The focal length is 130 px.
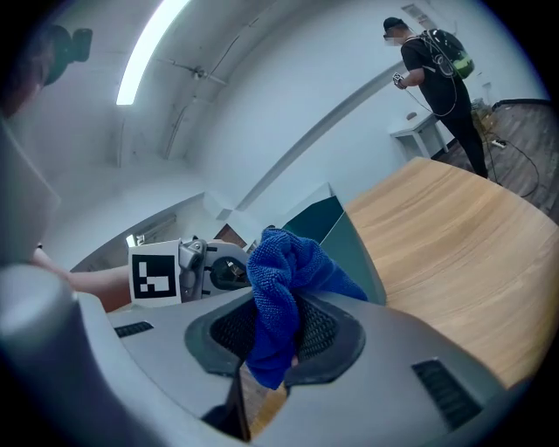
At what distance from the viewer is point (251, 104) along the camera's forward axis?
164.3 centimetres

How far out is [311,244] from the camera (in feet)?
0.332

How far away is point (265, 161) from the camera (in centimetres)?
203.5

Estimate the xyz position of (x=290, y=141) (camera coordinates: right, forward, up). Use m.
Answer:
(0.196, 1.785, 1.185)

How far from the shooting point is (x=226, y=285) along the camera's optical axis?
0.648ft

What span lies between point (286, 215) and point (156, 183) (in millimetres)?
2347

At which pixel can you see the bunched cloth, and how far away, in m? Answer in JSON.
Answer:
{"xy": [284, 280], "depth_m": 0.076}

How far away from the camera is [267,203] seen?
2503 mm

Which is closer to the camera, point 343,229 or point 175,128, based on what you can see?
point 343,229

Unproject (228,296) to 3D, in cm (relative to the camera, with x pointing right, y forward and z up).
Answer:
(-3.2, 7.9, -5.0)

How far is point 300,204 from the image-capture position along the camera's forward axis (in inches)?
83.72

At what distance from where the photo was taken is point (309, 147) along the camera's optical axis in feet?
6.021

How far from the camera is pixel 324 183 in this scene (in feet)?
6.569

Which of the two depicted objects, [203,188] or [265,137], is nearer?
[265,137]

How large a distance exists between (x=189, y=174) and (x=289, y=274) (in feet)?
10.054

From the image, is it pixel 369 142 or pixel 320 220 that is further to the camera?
pixel 369 142

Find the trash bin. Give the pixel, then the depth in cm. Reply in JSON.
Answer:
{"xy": [336, 230], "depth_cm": 17.9}

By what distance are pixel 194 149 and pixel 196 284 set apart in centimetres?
306.1

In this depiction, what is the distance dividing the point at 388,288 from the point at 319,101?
2161 mm
